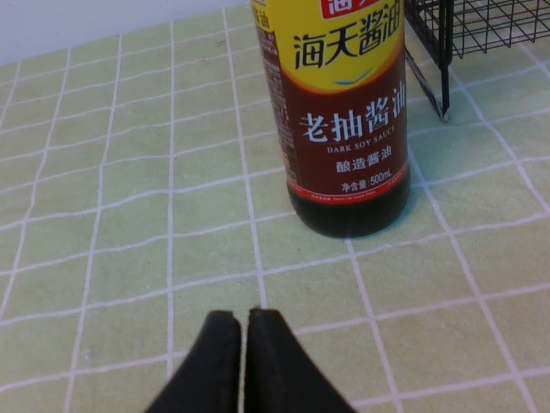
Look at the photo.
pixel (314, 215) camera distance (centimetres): 31.7
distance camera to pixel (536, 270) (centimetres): 29.1
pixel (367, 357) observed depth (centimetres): 26.9
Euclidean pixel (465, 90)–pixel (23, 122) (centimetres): 32.5
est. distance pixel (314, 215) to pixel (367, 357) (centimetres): 8.1
